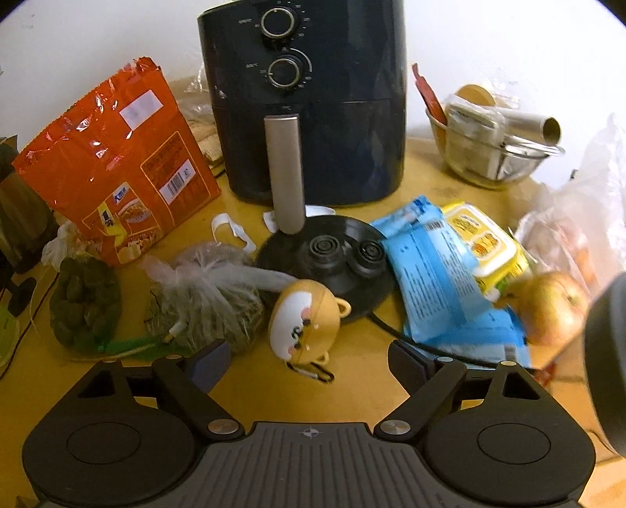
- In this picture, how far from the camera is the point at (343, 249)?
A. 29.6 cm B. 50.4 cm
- A.
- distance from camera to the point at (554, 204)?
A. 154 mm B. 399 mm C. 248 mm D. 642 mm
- C.
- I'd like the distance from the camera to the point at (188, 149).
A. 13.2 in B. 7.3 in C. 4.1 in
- A.
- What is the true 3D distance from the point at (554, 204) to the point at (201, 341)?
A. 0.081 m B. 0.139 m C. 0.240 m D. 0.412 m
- D.
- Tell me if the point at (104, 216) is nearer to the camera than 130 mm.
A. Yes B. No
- B.
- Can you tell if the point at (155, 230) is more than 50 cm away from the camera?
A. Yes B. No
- B.
